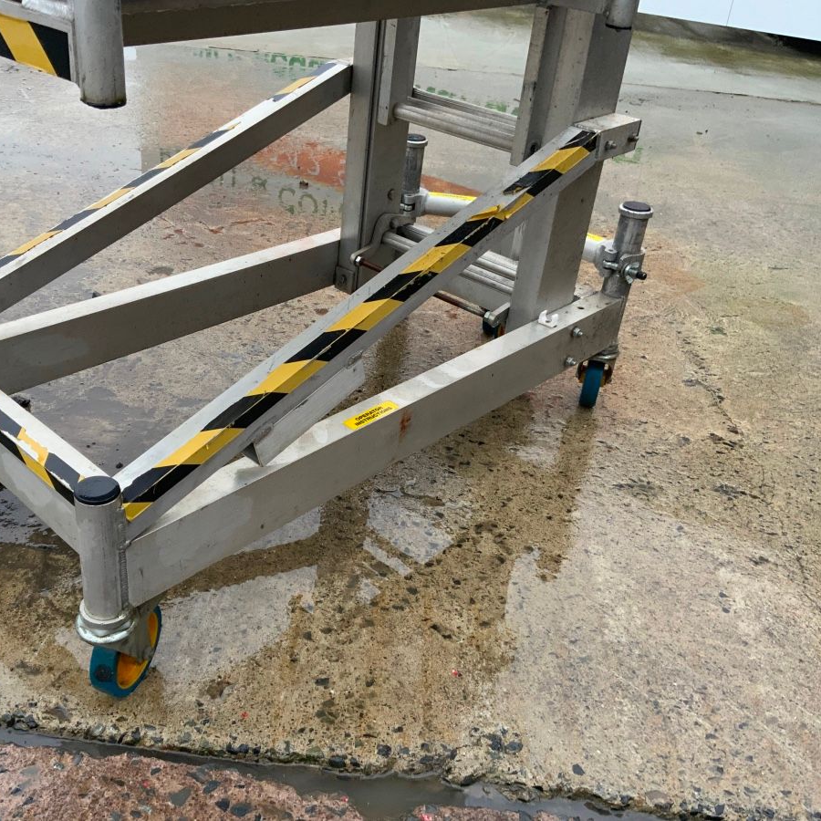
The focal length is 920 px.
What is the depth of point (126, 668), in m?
1.20
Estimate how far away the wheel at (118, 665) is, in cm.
121.3
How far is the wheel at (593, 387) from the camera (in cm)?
195.1
